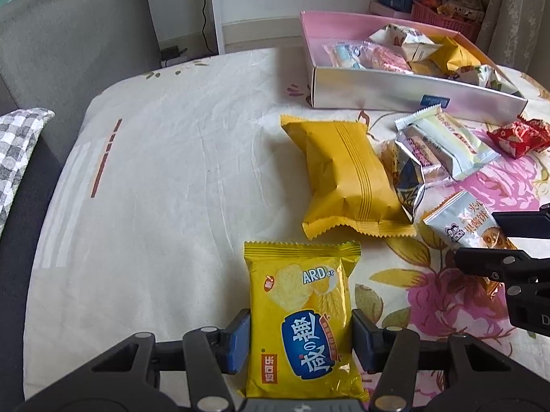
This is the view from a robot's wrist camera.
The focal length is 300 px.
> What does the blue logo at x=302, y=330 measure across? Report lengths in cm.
The real width of the blue logo at x=302, y=330 is roughly 2.0 cm.
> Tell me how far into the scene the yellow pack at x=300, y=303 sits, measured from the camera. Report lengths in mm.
In this image, the depth of the yellow pack at x=300, y=303 is roughly 143 mm.
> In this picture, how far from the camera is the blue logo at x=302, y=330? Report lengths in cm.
The blue logo at x=302, y=330 is at a depth of 13.7 cm.
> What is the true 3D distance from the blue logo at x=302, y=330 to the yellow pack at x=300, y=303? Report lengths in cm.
A straight line from the blue logo at x=302, y=330 to the yellow pack at x=300, y=303 would be 1.3 cm long.
